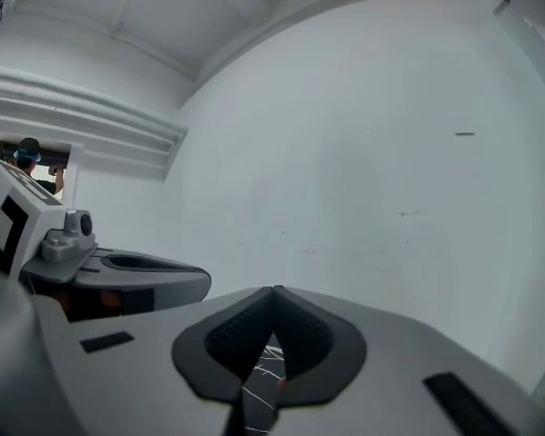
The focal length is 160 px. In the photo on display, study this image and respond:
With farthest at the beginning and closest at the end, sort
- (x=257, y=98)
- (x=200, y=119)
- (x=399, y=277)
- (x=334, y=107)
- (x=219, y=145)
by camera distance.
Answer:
(x=200, y=119)
(x=219, y=145)
(x=257, y=98)
(x=334, y=107)
(x=399, y=277)

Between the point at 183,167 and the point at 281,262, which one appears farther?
the point at 183,167

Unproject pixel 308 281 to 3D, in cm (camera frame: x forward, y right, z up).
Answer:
(65.0, 15.5, -27.3)

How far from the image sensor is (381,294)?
489 mm

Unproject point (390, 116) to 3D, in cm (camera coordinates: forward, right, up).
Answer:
(46.1, 45.9, 38.6)

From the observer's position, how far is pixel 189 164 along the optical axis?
1212 millimetres

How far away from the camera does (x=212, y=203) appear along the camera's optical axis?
1.02m

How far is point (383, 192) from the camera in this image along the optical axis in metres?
0.50

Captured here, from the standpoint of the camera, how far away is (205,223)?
1056 mm

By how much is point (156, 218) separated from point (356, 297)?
6.147 feet

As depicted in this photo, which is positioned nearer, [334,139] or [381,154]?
[381,154]

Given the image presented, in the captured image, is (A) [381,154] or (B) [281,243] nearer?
(A) [381,154]

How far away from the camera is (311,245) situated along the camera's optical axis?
64.8 cm

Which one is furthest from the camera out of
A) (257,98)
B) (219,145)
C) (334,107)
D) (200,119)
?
(200,119)

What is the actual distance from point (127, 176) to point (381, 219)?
2.00 metres

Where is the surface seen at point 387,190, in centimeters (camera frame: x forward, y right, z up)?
(48.9, 41.0, 9.5)

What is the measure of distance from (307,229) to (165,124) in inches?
57.79

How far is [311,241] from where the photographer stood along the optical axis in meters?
0.65

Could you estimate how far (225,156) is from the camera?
957 millimetres

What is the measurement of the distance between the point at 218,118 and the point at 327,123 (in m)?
0.84

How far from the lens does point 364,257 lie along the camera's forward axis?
0.53 meters

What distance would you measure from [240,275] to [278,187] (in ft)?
1.73

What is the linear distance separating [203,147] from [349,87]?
105.2cm
